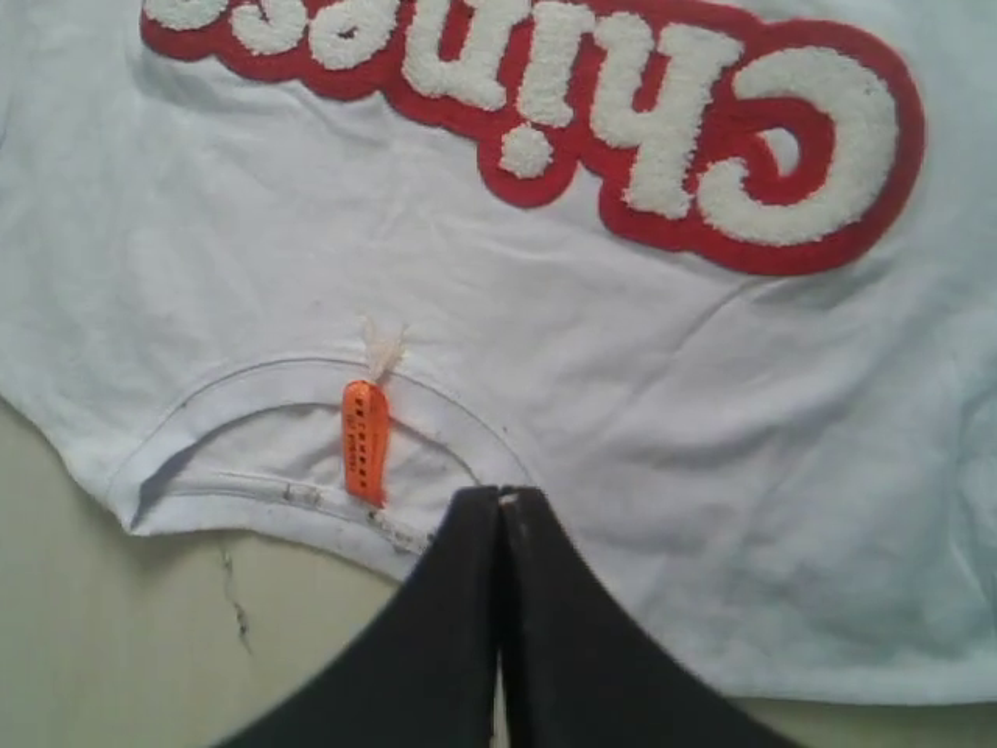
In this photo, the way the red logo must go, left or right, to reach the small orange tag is left.
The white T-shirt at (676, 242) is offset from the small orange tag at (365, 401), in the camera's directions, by 116 mm to the right, 59 mm up and 20 mm back.
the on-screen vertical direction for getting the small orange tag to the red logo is up
